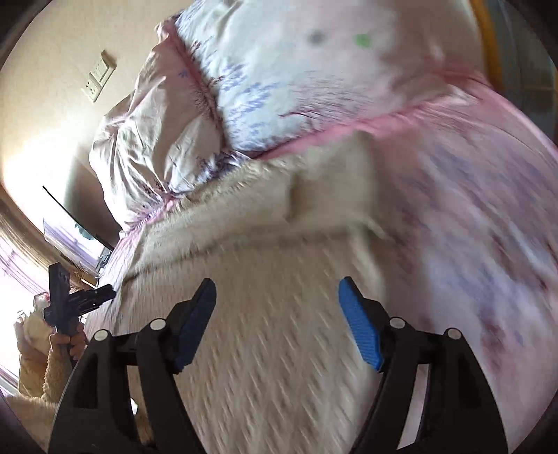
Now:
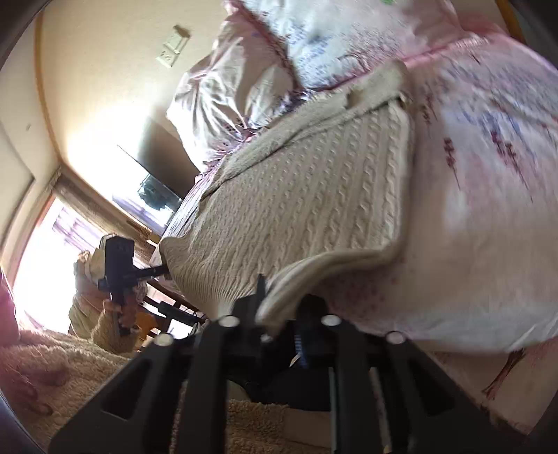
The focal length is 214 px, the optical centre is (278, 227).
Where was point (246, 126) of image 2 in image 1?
[166, 191]
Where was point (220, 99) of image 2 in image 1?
[136, 156]
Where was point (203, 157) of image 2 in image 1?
[124, 217]
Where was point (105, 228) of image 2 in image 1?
[40, 262]
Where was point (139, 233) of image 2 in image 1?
[74, 268]
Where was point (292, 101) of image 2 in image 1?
[219, 166]
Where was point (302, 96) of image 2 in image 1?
[231, 160]
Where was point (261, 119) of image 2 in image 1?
[182, 185]
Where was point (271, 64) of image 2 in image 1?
[196, 115]
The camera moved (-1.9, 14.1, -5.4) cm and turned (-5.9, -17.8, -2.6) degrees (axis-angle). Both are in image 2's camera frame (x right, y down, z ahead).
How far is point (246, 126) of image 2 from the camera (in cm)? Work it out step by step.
Same point in image 1: (166, 191)
Lens distortion: too large to triangulate
Depth ≈ 55.4 cm
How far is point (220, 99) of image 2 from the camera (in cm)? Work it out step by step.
Same point in image 1: (136, 156)
Lens distortion: too large to triangulate
Depth ≈ 49.4 cm
